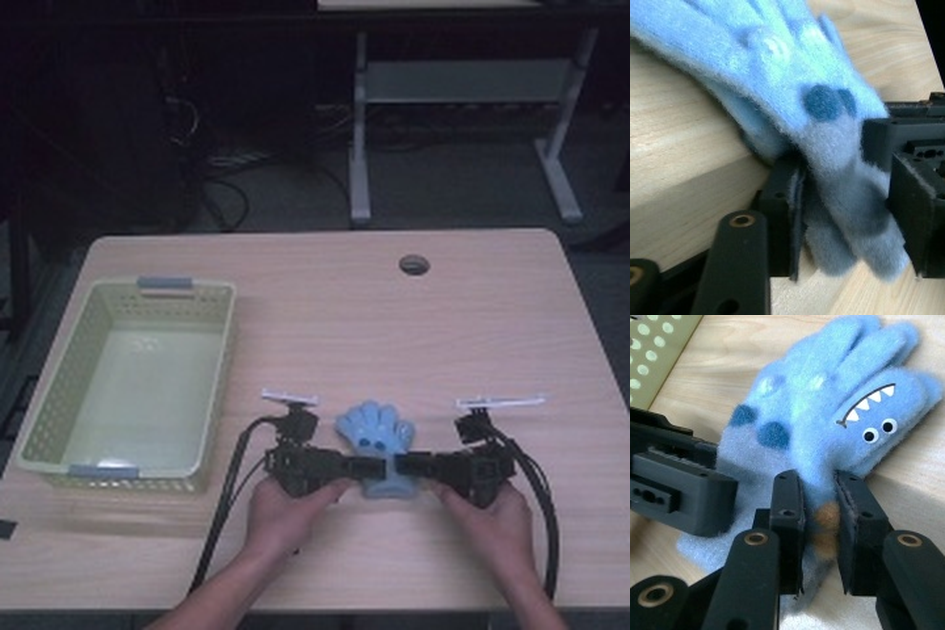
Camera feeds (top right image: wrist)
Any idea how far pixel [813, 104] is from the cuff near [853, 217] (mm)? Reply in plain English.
The cuff near [853, 217] lies at a distance from pixel [813, 104] of about 38 mm.
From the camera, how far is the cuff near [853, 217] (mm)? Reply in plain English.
The range from the camera to the cuff near [853, 217] is 90 mm.
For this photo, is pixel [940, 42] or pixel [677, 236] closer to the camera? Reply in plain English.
Looking at pixel [940, 42] and pixel [677, 236], the camera sits closer to pixel [677, 236].
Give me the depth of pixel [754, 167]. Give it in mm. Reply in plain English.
From where the picture was taken, pixel [754, 167] is about 96 mm away.
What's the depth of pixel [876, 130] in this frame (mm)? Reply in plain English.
Measured from the camera, pixel [876, 130] is 102 mm away.
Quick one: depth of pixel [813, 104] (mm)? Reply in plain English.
In camera coordinates, pixel [813, 104] has a depth of 86 mm.
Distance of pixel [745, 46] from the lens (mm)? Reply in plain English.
The distance between the lens and pixel [745, 46] is 86 mm.
